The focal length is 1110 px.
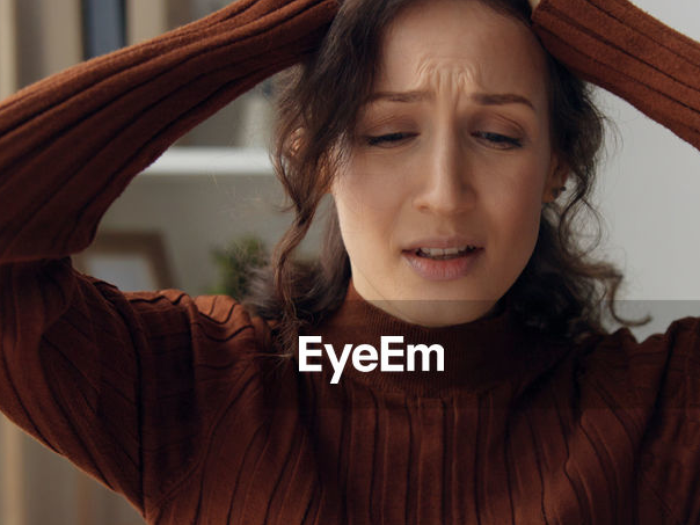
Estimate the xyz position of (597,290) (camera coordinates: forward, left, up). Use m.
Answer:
(0.96, -0.22, -0.02)

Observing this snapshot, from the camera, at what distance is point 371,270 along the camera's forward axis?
2.51 ft

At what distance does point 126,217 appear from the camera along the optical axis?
6.39ft

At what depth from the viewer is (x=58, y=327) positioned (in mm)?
719

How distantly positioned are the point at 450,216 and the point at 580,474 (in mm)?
222

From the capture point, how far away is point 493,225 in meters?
0.73

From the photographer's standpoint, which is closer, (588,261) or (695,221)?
(588,261)

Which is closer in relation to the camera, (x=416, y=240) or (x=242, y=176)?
(x=416, y=240)

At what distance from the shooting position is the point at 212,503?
30.9 inches

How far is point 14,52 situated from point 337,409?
1.10 metres

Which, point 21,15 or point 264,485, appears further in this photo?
point 21,15

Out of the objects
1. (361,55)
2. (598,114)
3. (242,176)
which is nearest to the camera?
(361,55)

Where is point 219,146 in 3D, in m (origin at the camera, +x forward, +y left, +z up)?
(1.75, 0.20, 0.17)

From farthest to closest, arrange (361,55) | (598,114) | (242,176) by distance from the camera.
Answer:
(242,176) > (598,114) > (361,55)

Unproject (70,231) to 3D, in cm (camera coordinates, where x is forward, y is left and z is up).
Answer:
(70, 17, 2)

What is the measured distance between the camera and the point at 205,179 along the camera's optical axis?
5.97ft

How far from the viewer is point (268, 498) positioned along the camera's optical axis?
77 centimetres

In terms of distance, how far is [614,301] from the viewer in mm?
960

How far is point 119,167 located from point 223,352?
0.17 m

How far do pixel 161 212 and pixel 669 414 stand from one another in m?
1.29

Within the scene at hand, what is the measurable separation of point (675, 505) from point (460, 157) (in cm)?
31

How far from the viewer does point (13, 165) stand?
2.20ft

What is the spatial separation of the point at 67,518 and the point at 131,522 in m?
0.12
